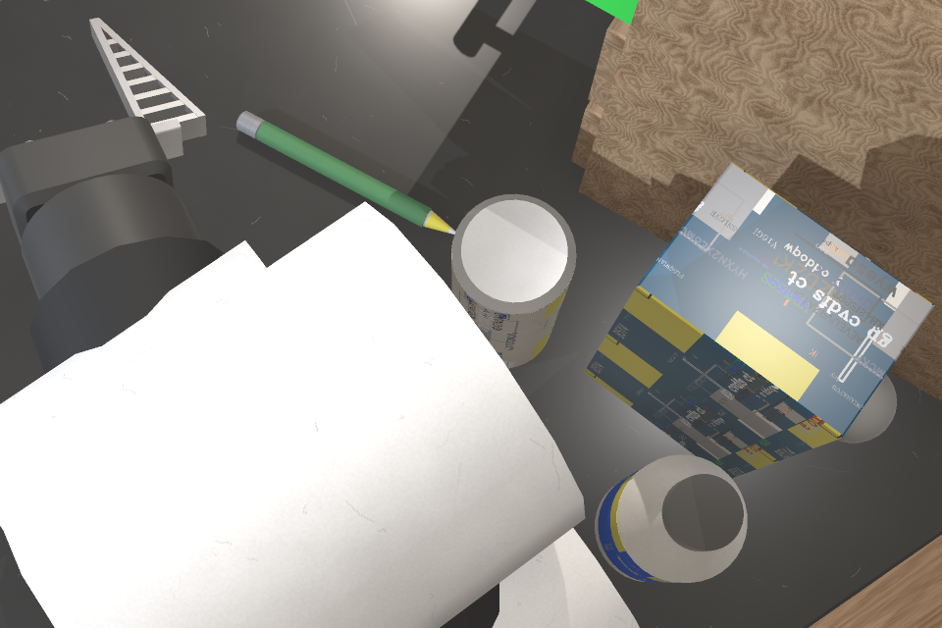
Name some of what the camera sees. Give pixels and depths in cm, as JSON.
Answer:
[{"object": "box", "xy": [756, 331], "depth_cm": 42.0}, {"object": "can", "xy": [513, 272], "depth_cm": 47.2}]

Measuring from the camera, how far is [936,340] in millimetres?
534

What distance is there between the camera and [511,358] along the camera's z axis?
1.865ft

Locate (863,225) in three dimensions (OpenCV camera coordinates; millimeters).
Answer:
(165, -37, 473)

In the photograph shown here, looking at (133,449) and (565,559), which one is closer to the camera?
(133,449)

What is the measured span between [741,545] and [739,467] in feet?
0.24

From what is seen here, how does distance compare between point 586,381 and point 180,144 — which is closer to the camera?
point 180,144

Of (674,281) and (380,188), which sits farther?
(380,188)

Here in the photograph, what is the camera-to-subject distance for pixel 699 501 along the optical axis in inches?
17.55

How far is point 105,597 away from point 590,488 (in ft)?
1.18

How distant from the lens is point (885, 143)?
1.344 ft

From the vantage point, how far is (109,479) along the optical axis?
0.27m

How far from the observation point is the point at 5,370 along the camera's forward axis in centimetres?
59.6

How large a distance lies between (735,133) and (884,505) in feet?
0.77

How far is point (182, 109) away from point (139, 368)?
25.3cm

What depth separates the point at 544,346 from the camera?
1.956 feet

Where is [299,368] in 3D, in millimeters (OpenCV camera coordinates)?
(-41, 13, 272)

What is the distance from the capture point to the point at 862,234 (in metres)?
0.48
